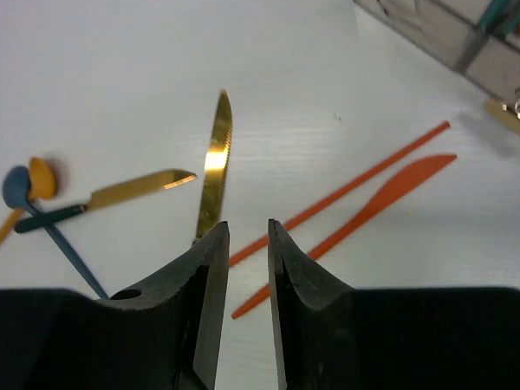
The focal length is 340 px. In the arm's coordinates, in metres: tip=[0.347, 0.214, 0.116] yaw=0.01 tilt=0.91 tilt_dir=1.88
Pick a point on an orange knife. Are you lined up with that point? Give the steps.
Orange knife: pixel (388, 195)
Spot straight below the gripper: (302, 209)
Offset right in the picture ~ 0.057 m
Offset up in the picture ~ 0.010 m
Picture right, in the arm's axes = (cos(yaw), sin(yaw)) = (cos(0.01), sin(0.01)) = (1.000, 0.010)
Picture up, in the arm's axes = (-sin(yaw), cos(yaw)) = (-0.010, 1.000)
Move = offset right * picture right + offset up * picture up = 0.057 * (1.000, 0.010) + 0.010 * (-0.010, 1.000) = (0.057, 0.011) m
Goal = tip + move = (0.347, 0.214) + (0.057, 0.011) = (0.404, 0.225) m
Distance to move = sqrt(0.057**2 + 0.011**2) = 0.058 m
Lined up (within 0.02 m)? 0.058 >= 0.02, so no
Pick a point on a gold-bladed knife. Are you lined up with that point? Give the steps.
Gold-bladed knife: pixel (213, 159)
Spot straight below the gripper: (302, 209)
Offset right in the picture ~ -0.068 m
Offset up in the picture ~ 0.037 m
Picture right, in the arm's axes = (cos(yaw), sin(yaw)) = (cos(0.01), sin(0.01)) = (1.000, 0.010)
Picture up, in the arm's axes = (-sin(yaw), cos(yaw)) = (-0.010, 1.000)
Move = offset right * picture right + offset up * picture up = -0.068 * (1.000, 0.010) + 0.037 * (-0.010, 1.000) = (-0.068, 0.036) m
Goal = tip + move = (0.347, 0.214) + (-0.068, 0.036) = (0.279, 0.250) m
Distance to move = sqrt((-0.068)**2 + 0.036**2) = 0.077 m
Lined up (within 0.02 m)? 0.077 >= 0.02, so no
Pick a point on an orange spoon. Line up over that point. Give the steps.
Orange spoon: pixel (42, 176)
Spot straight below the gripper: (302, 209)
Offset right in the picture ~ -0.239 m
Offset up in the picture ~ 0.025 m
Picture right, in the arm's axes = (cos(yaw), sin(yaw)) = (cos(0.01), sin(0.01)) = (1.000, 0.010)
Picture up, in the arm's axes = (-sin(yaw), cos(yaw)) = (-0.010, 1.000)
Move = offset right * picture right + offset up * picture up = -0.239 * (1.000, 0.010) + 0.025 * (-0.010, 1.000) = (-0.239, 0.023) m
Goal = tip + move = (0.347, 0.214) + (-0.239, 0.023) = (0.108, 0.237) m
Distance to move = sqrt((-0.239)**2 + 0.023**2) = 0.240 m
Lined up already (within 0.02 m)? 0.240 >= 0.02, so no
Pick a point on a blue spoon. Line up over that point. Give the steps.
Blue spoon: pixel (16, 186)
Spot straight below the gripper: (302, 209)
Offset right in the picture ~ -0.277 m
Offset up in the picture ~ 0.016 m
Picture right, in the arm's axes = (cos(yaw), sin(yaw)) = (cos(0.01), sin(0.01)) = (1.000, 0.010)
Picture up, in the arm's axes = (-sin(yaw), cos(yaw)) = (-0.010, 1.000)
Move = offset right * picture right + offset up * picture up = -0.277 * (1.000, 0.010) + 0.016 * (-0.010, 1.000) = (-0.277, 0.013) m
Goal = tip + move = (0.347, 0.214) + (-0.277, 0.013) = (0.070, 0.227) m
Distance to move = sqrt((-0.277)**2 + 0.013**2) = 0.277 m
Lined up already (within 0.02 m)? 0.277 >= 0.02, so no
